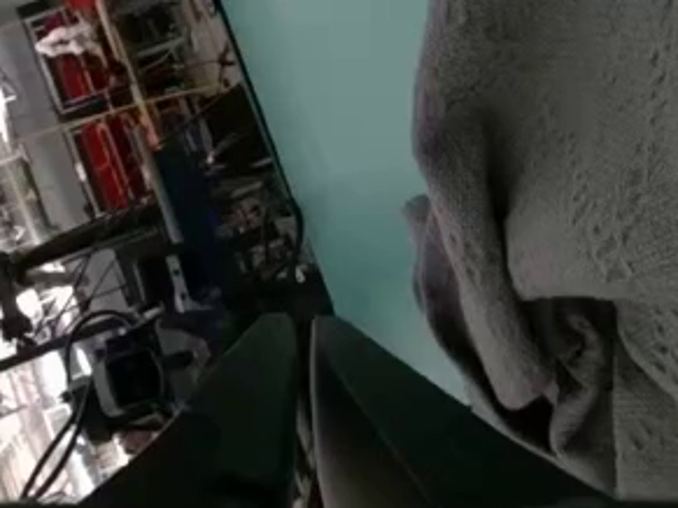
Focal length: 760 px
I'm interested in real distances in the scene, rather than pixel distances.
Between the point at (103,408) and the point at (308,292), the distance is 253 millimeters.
The segment joining the point at (357,464) and the point at (43,101) has a length of 4643 millimeters.
The segment joining the point at (269,457) and the point at (262,367) has a length of 21 millimeters.
From the camera's viewpoint, the closer of the point at (269,457) and the point at (103,408) is the point at (269,457).
The camera depth at the point at (43,101) is 4270 millimeters.
The camera is separated from the point at (357,464) by 79 millimeters.
The z-distance from the camera to the point at (422,450) is 69 millimeters.
